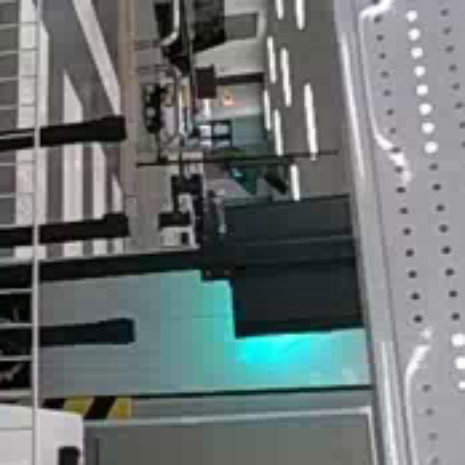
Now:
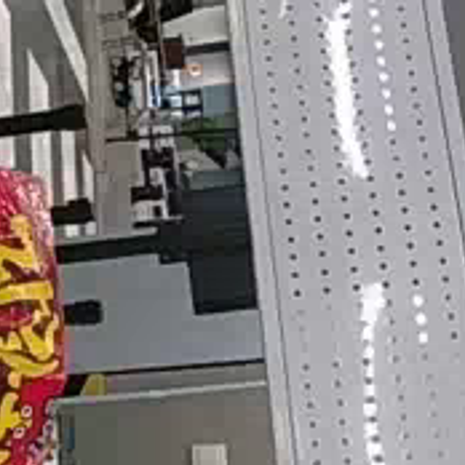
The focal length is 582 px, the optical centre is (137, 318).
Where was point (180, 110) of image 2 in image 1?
[209, 140]
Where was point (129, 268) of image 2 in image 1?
[167, 284]
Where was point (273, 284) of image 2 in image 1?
[384, 287]
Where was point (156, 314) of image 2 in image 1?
[190, 336]
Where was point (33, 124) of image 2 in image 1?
[69, 135]
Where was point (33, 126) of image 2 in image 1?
[69, 137]
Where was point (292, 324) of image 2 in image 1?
[409, 336]
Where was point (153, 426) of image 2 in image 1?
[183, 455]
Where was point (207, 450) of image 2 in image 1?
out of view
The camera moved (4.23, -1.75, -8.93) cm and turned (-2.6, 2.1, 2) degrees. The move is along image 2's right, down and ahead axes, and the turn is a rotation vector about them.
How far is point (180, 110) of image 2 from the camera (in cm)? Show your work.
Same point in image 1: (209, 140)
Lens distortion: small
With the camera's turn undone = (209, 140) rotated by (2.6, -2.1, -2) degrees = (182, 109)
Parallax in x = 182 − 180 = 2 px, too small to triangulate
Depth by eye ≈ 796.0 cm
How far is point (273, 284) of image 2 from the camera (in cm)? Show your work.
Same point in image 1: (384, 287)
Lens distortion: small
With the camera's turn undone = (384, 287) rotated by (2.6, -2.1, -2) degrees = (358, 253)
Parallax in x = 358 − 273 = 85 px
Pixels from centre = 358 − 137 = 221 px
Depth = (focal length × move right − pixels from centre × move ahead) ÷ parallax = (582 × 4.23 − 221 × (-8.93)) ÷ 85 = (2461.86 − (-1973.53)) ÷ 85 = 4435.39 ÷ 85 = 52.2 cm
